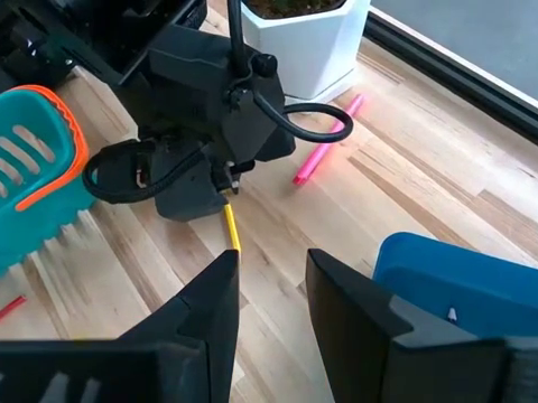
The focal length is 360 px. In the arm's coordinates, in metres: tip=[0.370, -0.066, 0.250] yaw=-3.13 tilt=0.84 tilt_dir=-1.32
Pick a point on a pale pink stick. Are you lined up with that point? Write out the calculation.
Pale pink stick: pixel (318, 152)
Where the gripper would land, going straight down: (325, 339)
Error right in the image ≈ 0.011 m
Error up in the image ≈ 0.190 m
Image right, in the arm's axes = (cos(yaw), sin(yaw)) = (cos(-3.13), sin(-3.13)) = (-1.000, -0.012)
Image up, in the arm's axes = (-sin(yaw), cos(yaw)) = (0.012, -1.000)
Move = error right · image right + error up · image up = 0.011 · (-1.000, -0.012) + 0.190 · (0.012, -1.000) = (-0.009, -0.190) m
Target = tip + move = (0.370, -0.066) + (-0.009, -0.190) = (0.361, -0.256) m
Length of the move = √((-0.009)² + (-0.190)²) = 0.190 m
Lined up (within 0.02 m)? 0.190 ≥ 0.02, so no
